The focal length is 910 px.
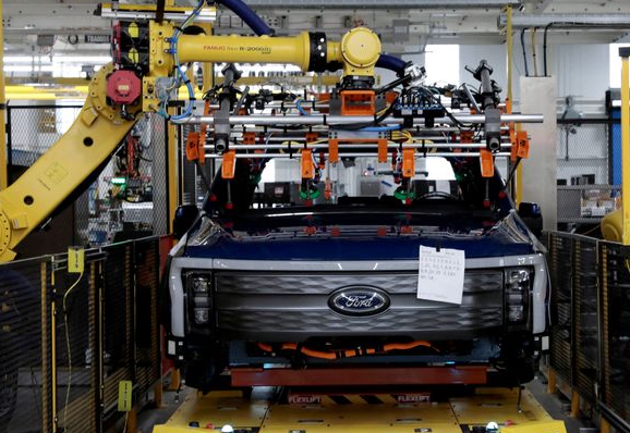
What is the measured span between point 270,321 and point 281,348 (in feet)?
1.15

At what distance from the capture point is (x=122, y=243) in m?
6.47

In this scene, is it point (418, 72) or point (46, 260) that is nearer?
point (46, 260)

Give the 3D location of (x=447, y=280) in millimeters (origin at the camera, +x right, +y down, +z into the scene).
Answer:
(733, 353, 5041)

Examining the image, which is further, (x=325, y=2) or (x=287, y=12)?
(x=287, y=12)

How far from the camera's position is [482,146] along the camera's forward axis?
5.86 meters

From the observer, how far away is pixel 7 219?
6.47m

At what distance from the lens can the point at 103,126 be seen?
21.8 ft

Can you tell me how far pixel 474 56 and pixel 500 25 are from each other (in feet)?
35.7

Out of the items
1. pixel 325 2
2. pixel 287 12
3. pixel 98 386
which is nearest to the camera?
pixel 98 386

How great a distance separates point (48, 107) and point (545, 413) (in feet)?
19.4

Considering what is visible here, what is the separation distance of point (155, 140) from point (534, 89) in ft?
12.0

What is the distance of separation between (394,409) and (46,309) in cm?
230

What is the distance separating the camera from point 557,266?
7.60 m

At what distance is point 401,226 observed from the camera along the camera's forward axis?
5928 millimetres

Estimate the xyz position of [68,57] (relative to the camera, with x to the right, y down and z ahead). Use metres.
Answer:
(-4.43, -2.87, 16.46)

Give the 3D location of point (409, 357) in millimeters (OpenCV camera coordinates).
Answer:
(572, 856, 5524)

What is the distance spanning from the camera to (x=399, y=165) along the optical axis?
703 centimetres

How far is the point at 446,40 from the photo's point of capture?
1356 cm

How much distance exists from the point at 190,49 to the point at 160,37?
0.23m

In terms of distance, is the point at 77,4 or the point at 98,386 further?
the point at 77,4

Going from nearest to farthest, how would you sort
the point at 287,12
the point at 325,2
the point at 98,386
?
the point at 98,386
the point at 325,2
the point at 287,12

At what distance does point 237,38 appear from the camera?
621cm
